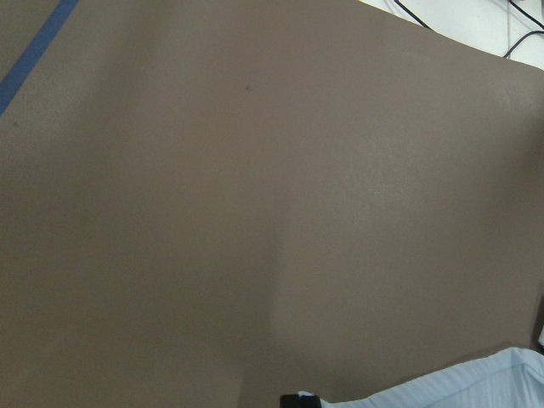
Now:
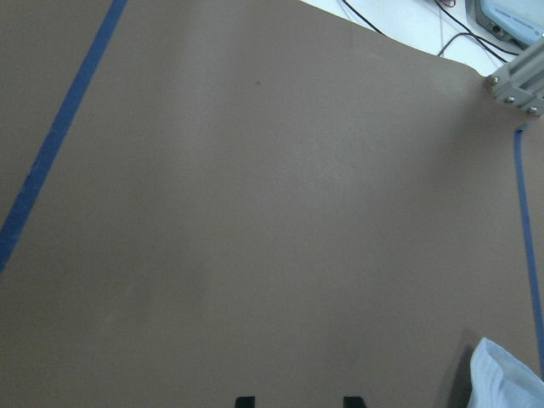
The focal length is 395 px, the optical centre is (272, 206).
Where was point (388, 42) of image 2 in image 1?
[436, 39]
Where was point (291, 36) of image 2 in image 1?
[301, 31]
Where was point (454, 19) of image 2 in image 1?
[526, 14]
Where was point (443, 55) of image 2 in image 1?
[510, 57]
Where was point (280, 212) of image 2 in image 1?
[256, 268]
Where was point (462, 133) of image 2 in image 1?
[531, 161]
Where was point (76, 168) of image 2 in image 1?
out of view
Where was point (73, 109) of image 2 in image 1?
out of view
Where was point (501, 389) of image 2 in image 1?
out of view
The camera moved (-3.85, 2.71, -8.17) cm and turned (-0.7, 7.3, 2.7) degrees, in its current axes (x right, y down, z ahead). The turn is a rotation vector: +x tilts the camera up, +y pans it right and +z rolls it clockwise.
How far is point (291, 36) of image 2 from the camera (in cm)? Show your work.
Same point in image 1: (301, 31)
Lens distortion: small
Without the rotation = (301, 31) rotated by (0.7, -7.3, -2.7) degrees = (242, 25)
Disparity in x = 242 − 291 = -49 px
Pixels from centre = 242 − 272 = -30 px
Depth = (focal length × move right − pixels from centre × move ahead) ÷ disparity = (395 × (-3.85) − (-30) × (-8.17)) ÷ (-49) = (-1520.75 − 245.1) ÷ (-49) = -1765.85 ÷ (-49) = 36.0 cm
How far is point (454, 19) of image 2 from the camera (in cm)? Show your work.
Same point in image 1: (526, 14)
Lens distortion: small
Without the rotation = (526, 14) rotated by (0.7, -7.3, -2.7) degrees = (453, 11)
Disparity in y = 11 − 19 = -8 px, too small to triangulate
Depth ≈ 64.5 cm
